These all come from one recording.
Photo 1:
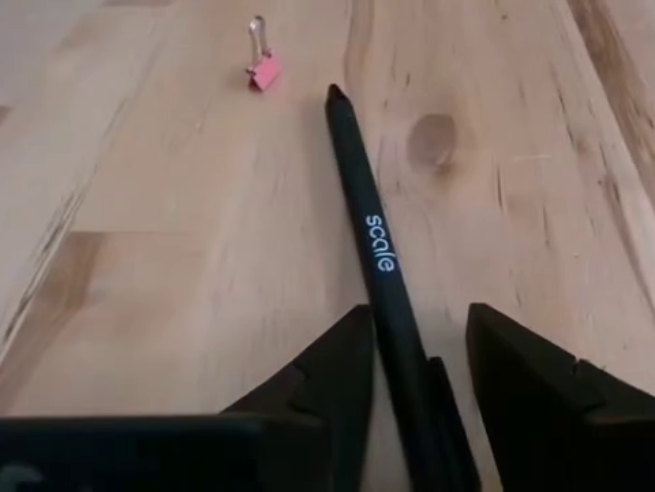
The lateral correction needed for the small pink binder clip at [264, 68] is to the left.
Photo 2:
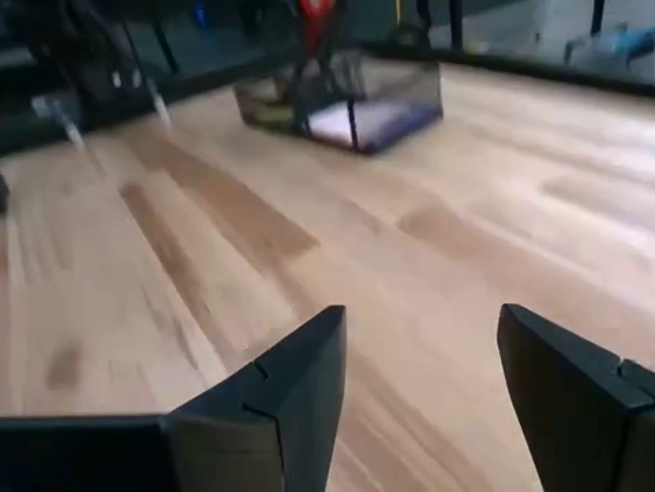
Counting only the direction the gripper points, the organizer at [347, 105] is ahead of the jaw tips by 34.2 cm.
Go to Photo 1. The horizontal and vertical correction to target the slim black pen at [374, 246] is 1.4 cm left and 1.4 cm up.
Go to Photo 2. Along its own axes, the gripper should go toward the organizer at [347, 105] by 5.1 cm left and 3.3 cm up.
